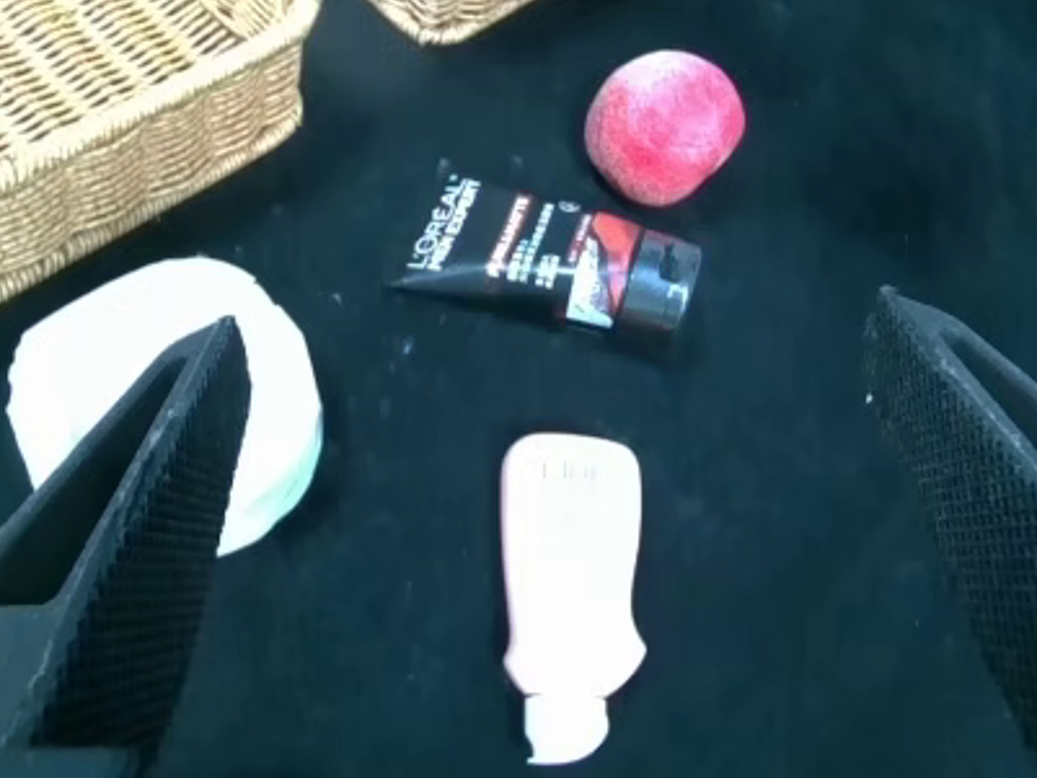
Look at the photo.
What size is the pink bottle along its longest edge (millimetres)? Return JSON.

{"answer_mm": 114}

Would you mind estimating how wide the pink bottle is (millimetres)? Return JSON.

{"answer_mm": 47}

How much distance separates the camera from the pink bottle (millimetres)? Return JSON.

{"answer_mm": 299}

